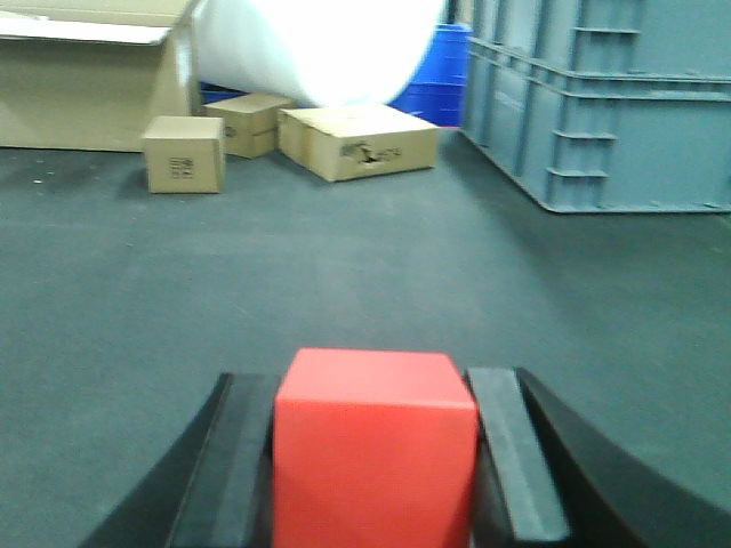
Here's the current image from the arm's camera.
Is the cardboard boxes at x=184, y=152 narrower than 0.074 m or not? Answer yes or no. no
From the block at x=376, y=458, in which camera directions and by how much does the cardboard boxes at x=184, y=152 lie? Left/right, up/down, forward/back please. left: 0.294 m, then up: 0.200 m, then forward: 0.825 m
